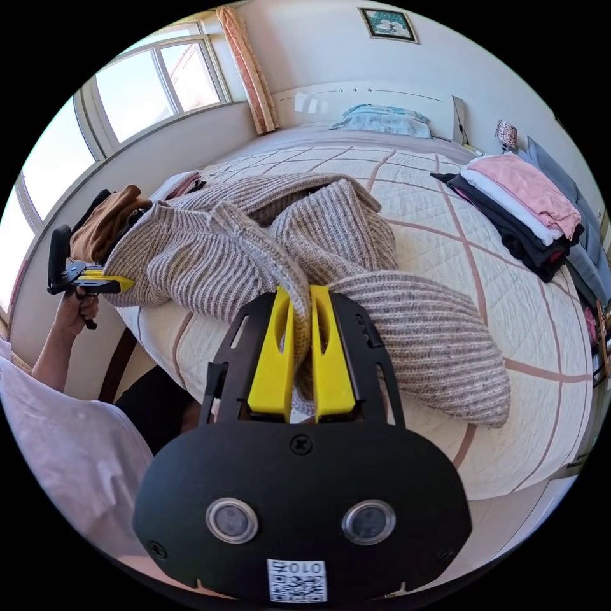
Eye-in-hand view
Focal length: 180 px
<question>Tell me how far into the scene the point at (x=342, y=395) sits, measured from the camera. No need to be exact.</question>
<answer>I'd estimate 6 centimetres.</answer>
<question>From where this photo was taken, how far away is the point at (x=232, y=374)? No need to be exact.</question>
<answer>The camera is 7 centimetres from the point at (x=232, y=374).</answer>
<question>Tell me the distance between the camera and the point at (x=445, y=188). No need to be exact.</question>
<answer>The point at (x=445, y=188) sits about 29 centimetres away.</answer>
<question>Find the depth of the point at (x=449, y=283). No need to be exact.</question>
<answer>It's 17 centimetres away.</answer>
<question>The point at (x=163, y=319) is how far from the camera? No need to be exact.</question>
<answer>Maybe 22 centimetres.</answer>
<question>what is distance of the point at (x=353, y=358) to the camera
No need to be exact.</question>
<answer>Close to 8 centimetres.</answer>
<question>What's the depth of the point at (x=365, y=184) in this frame? No need to be exact.</question>
<answer>31 centimetres, roughly.</answer>
<question>Roughly how far is the point at (x=353, y=358) from the point at (x=365, y=184) in the actual scene? No need to be exact.</question>
<answer>I get 40 centimetres.</answer>
